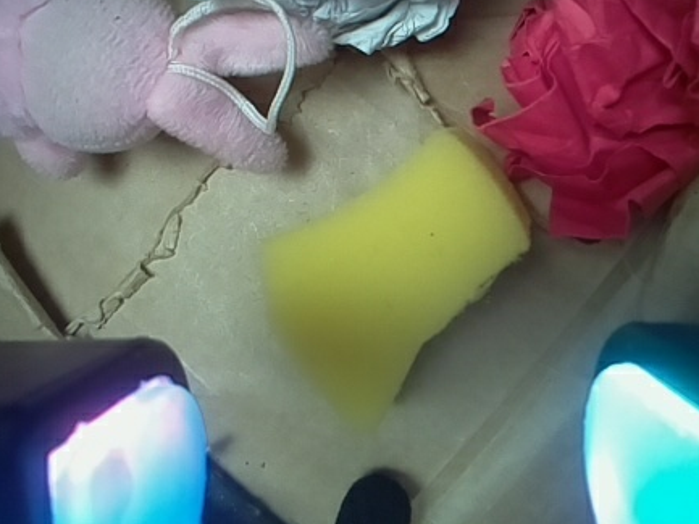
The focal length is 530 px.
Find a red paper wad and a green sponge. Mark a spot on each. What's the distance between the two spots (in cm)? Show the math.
Red paper wad: pixel (640, 91), depth ~ 9.5 cm
Green sponge: pixel (391, 268), depth ~ 9.9 cm
Gap across the image ~ 5.5 cm
Depth gap = 9.9 - 9.5 = 0.4 cm
Distance = sqrt(gap across the image**2 + depth gap**2) = sqrt(5.5**2 + 0.4**2) = 5.5 cm
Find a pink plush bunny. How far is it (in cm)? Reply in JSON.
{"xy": [84, 68], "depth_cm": 10.0}
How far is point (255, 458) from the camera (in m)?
0.133
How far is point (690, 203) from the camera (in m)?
0.116
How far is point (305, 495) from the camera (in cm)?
13.2
